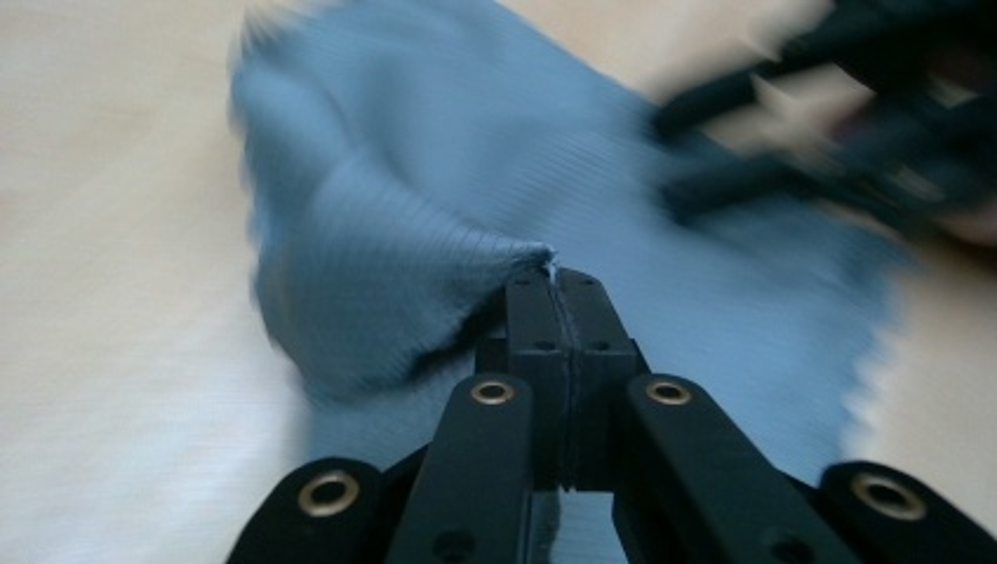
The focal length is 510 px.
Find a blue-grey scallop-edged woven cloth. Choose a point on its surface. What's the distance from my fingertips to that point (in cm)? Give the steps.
Where the fingertips would meet: at (542, 316), depth ≈ 11.4 cm
Blue-grey scallop-edged woven cloth: at (459, 165), depth ≈ 17.9 cm
Ahead = object depth − fingertip depth = 17.9 − 11.4 = 6.5 cm
Right of the fingertips ≈ -2.3 cm
Down from the fingertips ≈ -4.9 cm
Straight-line distance = √(ahead² + right² + down²) = √(6.5² + (-2.3)² + (-4.9)²) = 8.5 cm
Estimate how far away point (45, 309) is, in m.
0.14
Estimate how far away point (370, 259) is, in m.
0.11
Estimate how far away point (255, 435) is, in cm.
13.5
